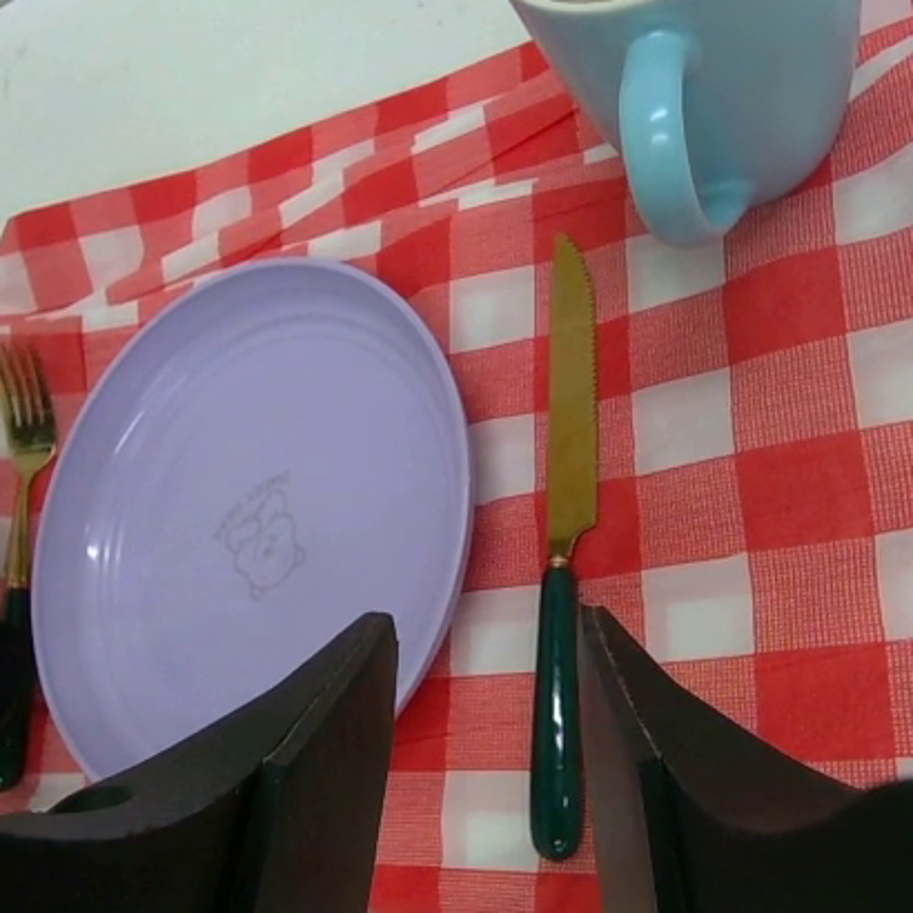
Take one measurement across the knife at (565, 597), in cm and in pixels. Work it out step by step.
True size ≈ 18.6 cm
Opposite edges: (554, 858), (580, 255)
Apparent size = √((580 − 554)² + (858 − 255)²) = 604 px
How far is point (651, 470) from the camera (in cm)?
26.0
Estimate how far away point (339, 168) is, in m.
0.351
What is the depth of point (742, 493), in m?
0.243
